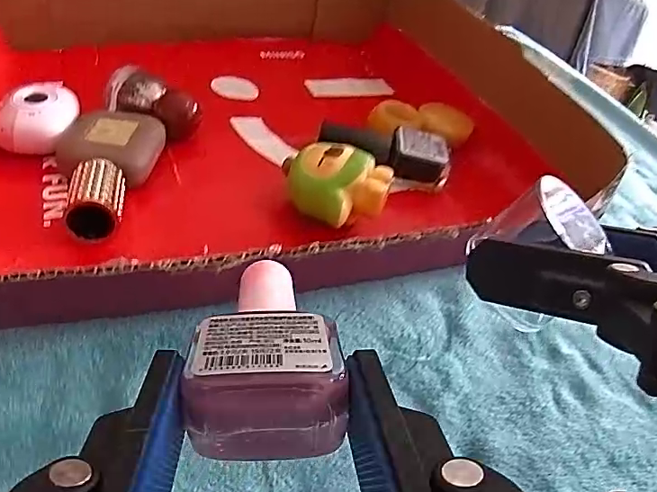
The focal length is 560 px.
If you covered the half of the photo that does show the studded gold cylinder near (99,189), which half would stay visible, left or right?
right
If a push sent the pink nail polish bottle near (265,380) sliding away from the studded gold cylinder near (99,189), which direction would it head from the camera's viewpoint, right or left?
right
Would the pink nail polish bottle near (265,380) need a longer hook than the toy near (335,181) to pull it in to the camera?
no
